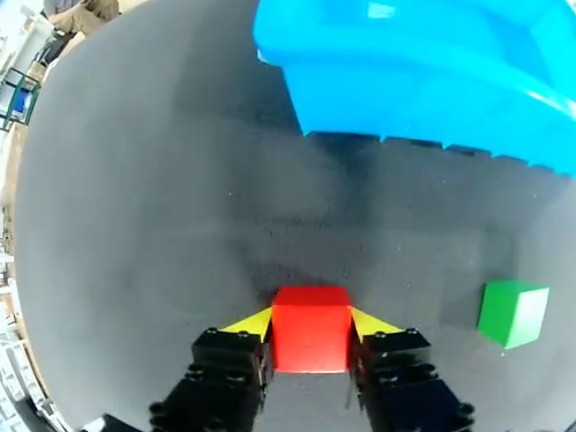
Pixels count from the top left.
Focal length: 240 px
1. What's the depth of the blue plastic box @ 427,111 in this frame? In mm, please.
71 mm
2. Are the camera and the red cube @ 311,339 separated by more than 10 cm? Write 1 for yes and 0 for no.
0
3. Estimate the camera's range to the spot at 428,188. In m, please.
0.103 m
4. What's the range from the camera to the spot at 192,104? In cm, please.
12.7 cm
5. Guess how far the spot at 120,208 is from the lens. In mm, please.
131 mm
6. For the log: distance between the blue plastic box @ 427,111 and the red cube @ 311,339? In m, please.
0.095 m
